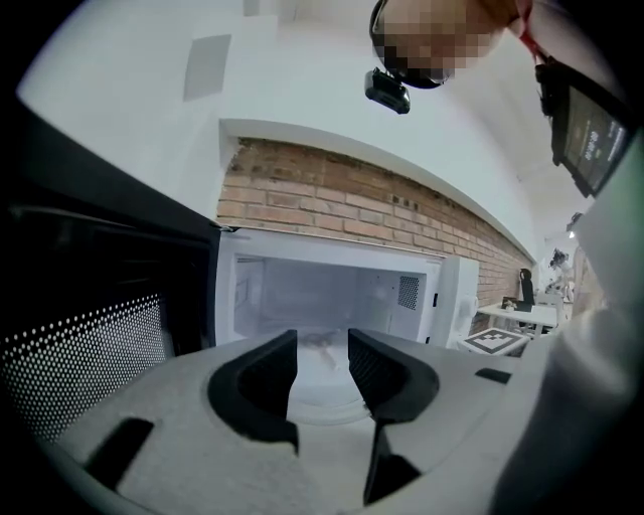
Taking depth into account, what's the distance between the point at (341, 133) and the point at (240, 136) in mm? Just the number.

366

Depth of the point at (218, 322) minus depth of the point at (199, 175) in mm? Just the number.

-192

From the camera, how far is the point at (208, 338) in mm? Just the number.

125

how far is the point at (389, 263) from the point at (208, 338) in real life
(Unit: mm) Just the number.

235

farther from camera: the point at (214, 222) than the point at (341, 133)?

No

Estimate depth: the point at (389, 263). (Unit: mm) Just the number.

197

